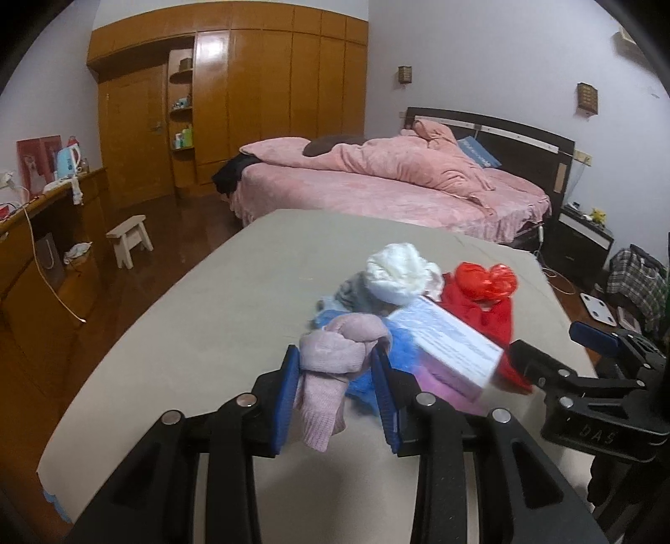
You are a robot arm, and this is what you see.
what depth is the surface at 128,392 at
16.4 cm.

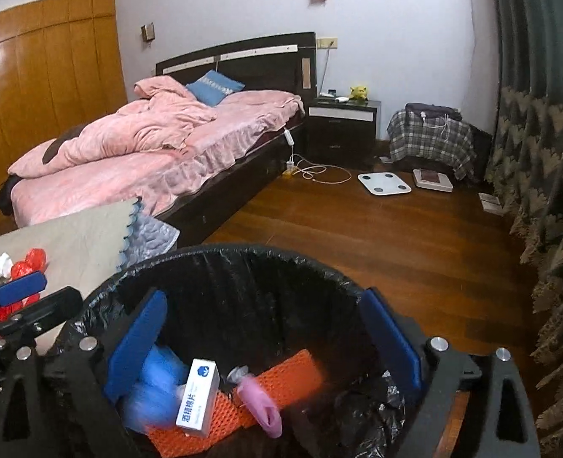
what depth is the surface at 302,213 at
134.7 cm.

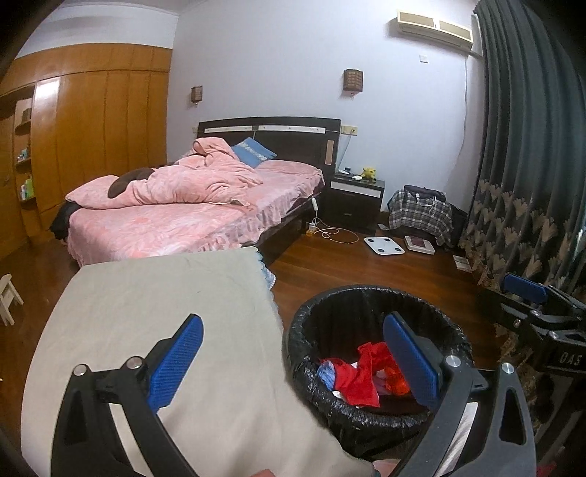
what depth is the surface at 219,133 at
248.1 cm.

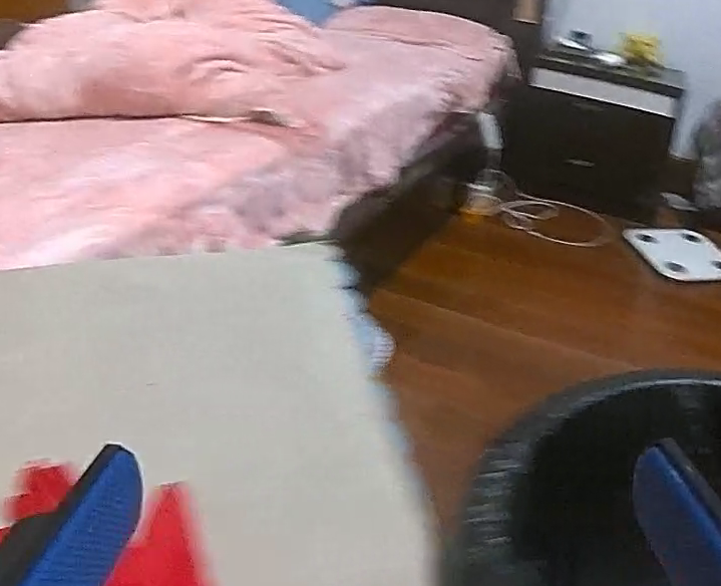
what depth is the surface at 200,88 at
104.6 cm.

